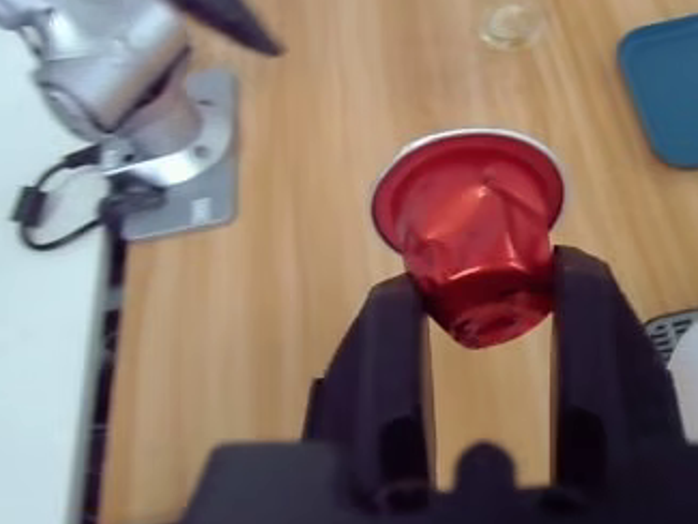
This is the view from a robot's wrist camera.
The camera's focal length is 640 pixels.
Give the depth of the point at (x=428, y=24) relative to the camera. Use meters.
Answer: 0.663 m
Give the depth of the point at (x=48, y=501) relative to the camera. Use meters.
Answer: 0.512 m
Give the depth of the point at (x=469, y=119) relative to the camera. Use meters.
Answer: 0.587 m
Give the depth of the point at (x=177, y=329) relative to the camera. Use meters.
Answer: 0.556 m
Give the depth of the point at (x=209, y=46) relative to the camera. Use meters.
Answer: 0.729 m
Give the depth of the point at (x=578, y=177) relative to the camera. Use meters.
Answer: 0.523 m
